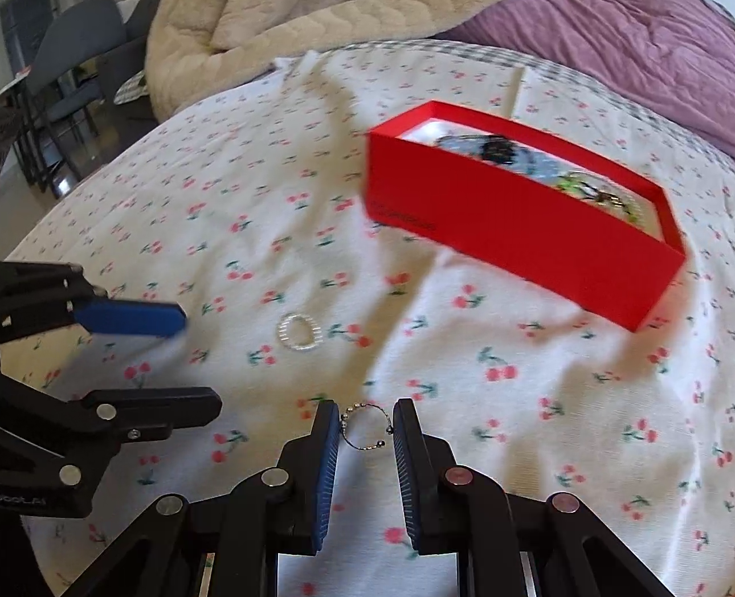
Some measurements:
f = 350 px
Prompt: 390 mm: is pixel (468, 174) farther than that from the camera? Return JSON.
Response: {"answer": false}

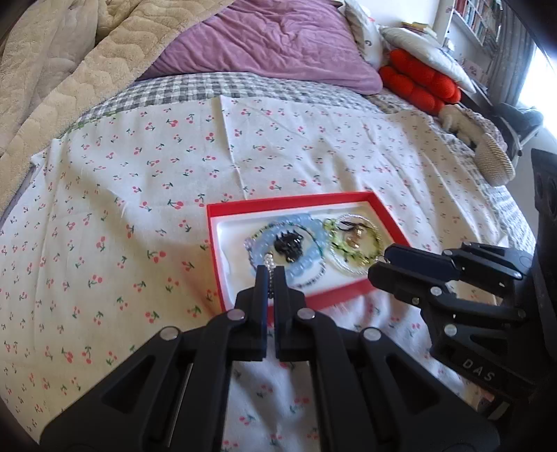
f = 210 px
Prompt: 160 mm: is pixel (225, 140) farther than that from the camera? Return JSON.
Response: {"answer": true}

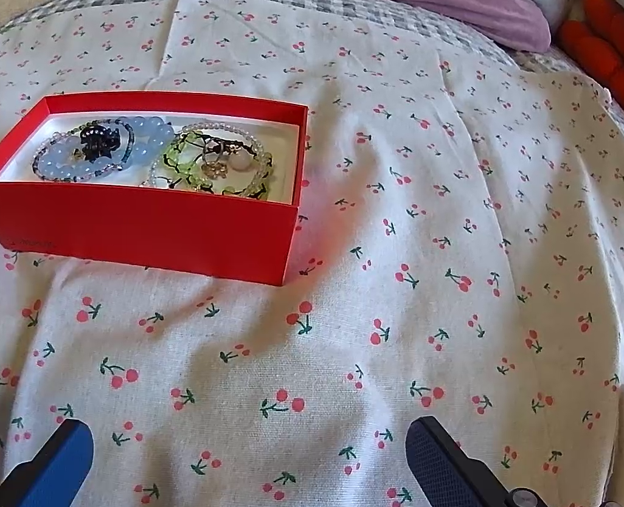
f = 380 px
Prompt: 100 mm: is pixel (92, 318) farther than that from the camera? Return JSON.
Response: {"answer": true}

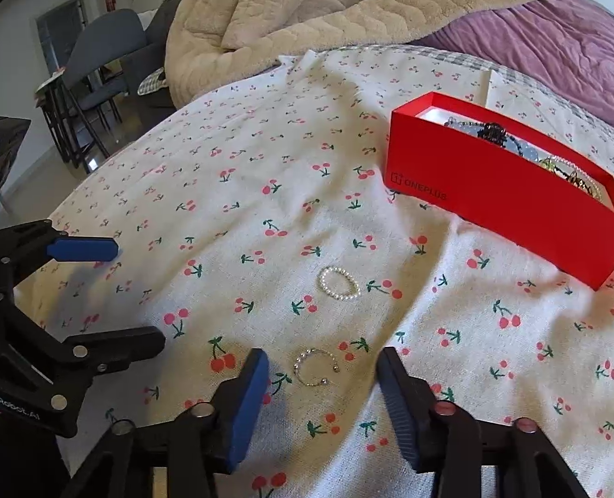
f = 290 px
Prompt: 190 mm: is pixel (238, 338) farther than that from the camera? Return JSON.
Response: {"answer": false}

